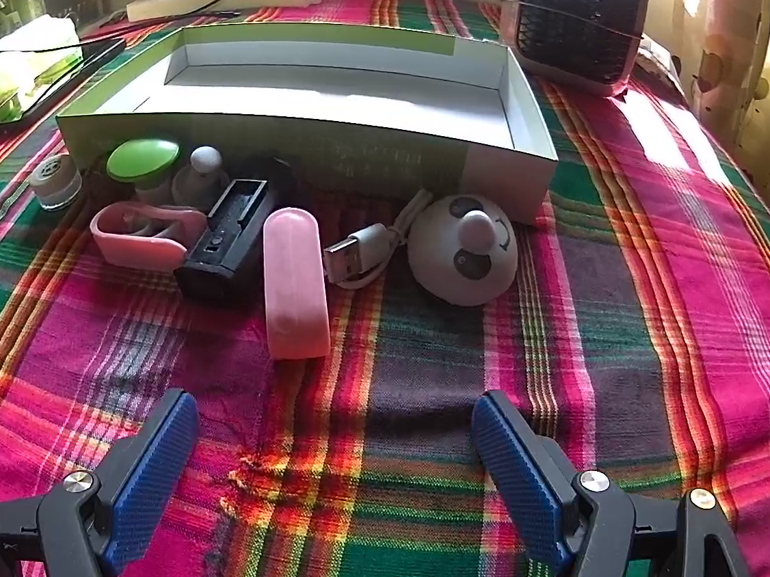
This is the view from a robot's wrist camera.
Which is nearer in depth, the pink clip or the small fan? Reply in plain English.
Looks like the pink clip.
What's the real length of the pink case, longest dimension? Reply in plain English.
My estimate is 49 mm.
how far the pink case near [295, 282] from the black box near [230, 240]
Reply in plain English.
That's roughly 32 mm.
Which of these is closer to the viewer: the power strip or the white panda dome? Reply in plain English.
The white panda dome is in front.
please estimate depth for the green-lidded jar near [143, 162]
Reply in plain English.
Close to 154 mm.
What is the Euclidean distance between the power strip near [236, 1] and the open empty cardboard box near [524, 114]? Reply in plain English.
~400 mm
